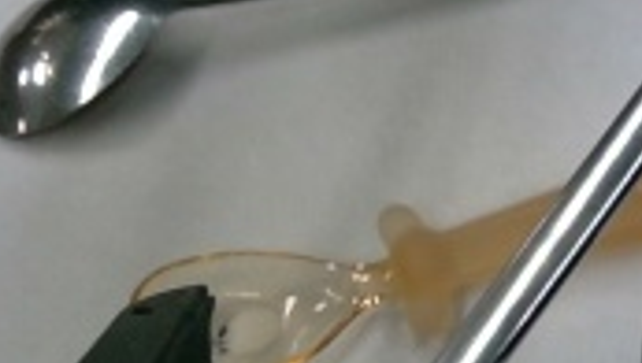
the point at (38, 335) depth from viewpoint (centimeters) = 16.6
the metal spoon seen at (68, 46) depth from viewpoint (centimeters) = 19.2
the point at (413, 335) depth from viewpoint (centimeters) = 15.6
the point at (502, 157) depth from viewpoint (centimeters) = 17.4
